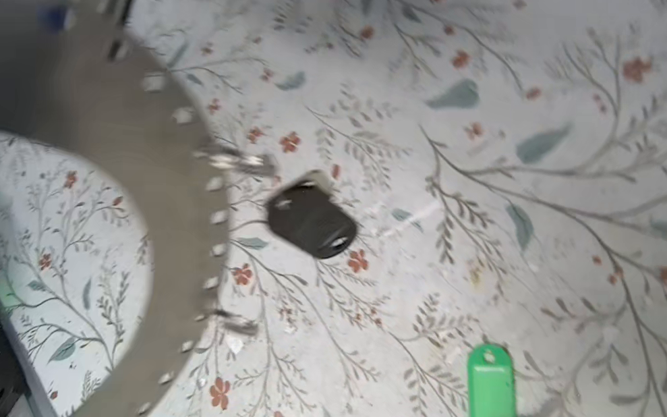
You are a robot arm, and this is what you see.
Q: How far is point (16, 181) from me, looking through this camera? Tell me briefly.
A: Relative to the camera, point (16, 181) sits at a depth of 0.497 m.
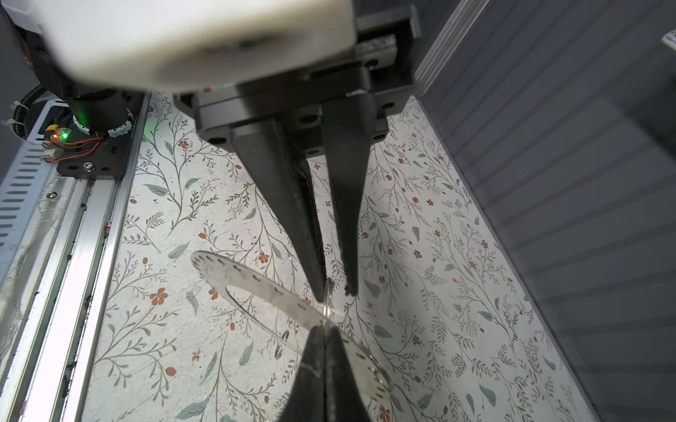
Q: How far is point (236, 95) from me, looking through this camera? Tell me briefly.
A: Relative to the camera, point (236, 95) sits at a depth of 0.093 m.
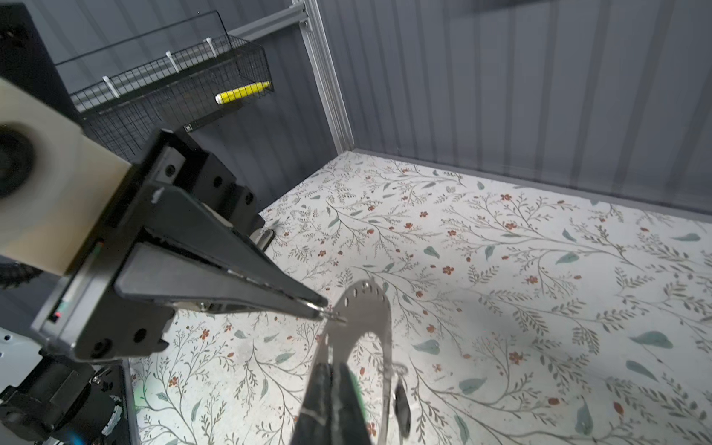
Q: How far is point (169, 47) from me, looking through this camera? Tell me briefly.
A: Relative to the camera, point (169, 47) sits at a depth of 0.569 m.
